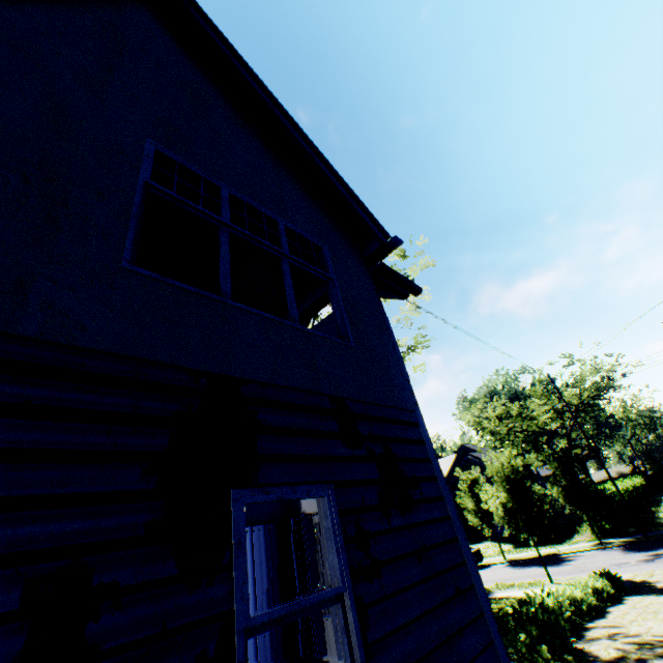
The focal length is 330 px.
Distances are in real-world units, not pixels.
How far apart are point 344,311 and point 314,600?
3.41 m

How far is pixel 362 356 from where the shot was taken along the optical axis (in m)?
4.64

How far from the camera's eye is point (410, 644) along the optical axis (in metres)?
2.77

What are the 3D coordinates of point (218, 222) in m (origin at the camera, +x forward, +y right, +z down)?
(4.00, -1.37, -1.32)

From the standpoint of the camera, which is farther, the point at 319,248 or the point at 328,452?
the point at 319,248

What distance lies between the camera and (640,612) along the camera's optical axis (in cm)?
868

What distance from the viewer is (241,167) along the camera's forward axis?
16.6 feet

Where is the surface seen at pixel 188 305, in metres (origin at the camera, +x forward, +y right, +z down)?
(2.99, -1.30, -0.24)

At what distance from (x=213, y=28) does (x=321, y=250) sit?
4.31 m

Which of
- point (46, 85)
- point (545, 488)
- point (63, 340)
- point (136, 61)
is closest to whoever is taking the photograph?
point (63, 340)

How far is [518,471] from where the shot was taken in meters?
18.1

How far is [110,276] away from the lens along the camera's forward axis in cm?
261

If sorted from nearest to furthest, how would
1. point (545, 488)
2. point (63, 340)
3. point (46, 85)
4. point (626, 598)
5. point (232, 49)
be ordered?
point (63, 340)
point (46, 85)
point (232, 49)
point (626, 598)
point (545, 488)

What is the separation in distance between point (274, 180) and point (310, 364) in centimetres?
355

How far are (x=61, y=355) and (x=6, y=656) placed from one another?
1.44 m

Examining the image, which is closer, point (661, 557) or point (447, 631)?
point (447, 631)

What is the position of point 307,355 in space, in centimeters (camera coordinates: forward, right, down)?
(380, -28, 28)

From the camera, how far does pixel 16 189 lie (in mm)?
2443

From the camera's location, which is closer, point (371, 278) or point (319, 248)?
point (319, 248)

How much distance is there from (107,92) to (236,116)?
8.53 ft

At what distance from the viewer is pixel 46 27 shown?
360 cm

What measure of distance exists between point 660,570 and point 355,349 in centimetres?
1948

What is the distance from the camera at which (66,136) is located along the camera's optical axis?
3.03 meters
